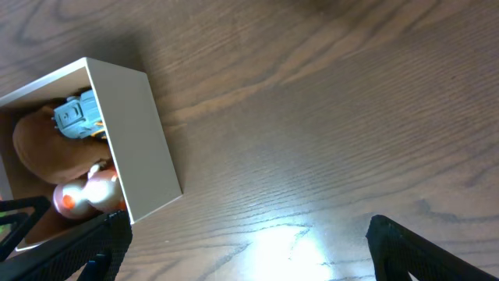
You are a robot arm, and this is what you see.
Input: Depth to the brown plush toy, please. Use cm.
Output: Approx. 32.4 cm
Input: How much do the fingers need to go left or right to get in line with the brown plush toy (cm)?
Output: Left by 24.4 cm
